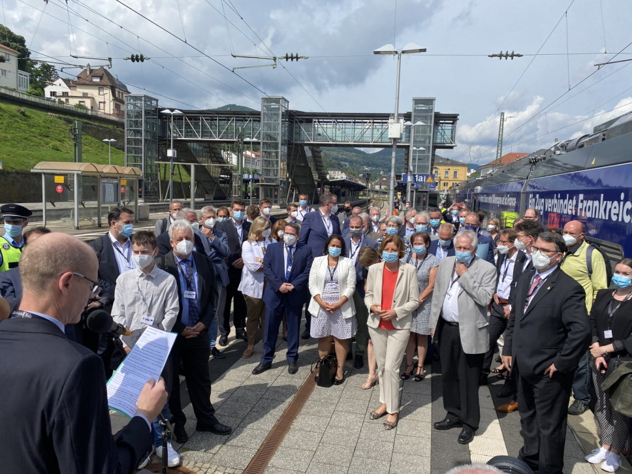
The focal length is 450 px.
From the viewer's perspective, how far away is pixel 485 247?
7.16 meters

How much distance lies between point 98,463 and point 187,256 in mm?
3181

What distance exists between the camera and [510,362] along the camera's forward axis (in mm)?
4766

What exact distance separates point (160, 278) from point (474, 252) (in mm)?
3165

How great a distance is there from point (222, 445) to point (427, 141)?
4368 centimetres

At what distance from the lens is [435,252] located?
21.7ft

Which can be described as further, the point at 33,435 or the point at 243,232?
the point at 243,232

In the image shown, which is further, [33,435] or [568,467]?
[568,467]

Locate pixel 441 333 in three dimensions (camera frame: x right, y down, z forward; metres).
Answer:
(1.33, 1.02, 4.72)

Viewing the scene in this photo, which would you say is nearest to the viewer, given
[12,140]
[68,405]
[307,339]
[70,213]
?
[68,405]

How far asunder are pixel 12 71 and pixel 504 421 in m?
77.4

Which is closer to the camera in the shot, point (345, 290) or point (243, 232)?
point (345, 290)

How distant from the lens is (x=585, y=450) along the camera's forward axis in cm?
433

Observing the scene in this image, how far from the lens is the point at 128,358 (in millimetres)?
2385

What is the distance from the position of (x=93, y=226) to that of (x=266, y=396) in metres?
18.6

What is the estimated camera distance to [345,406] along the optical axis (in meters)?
5.12

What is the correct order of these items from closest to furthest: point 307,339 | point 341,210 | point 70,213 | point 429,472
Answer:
point 429,472 → point 307,339 → point 341,210 → point 70,213

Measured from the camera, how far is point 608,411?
13.5 feet

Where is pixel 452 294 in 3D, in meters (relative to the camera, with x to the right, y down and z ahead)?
(1.43, 0.60, 4.67)

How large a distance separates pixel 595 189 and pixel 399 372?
467cm

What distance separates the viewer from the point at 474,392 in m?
4.51

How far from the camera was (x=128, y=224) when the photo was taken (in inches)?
220

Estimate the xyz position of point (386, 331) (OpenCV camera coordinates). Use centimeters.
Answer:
(78, 106, 498)
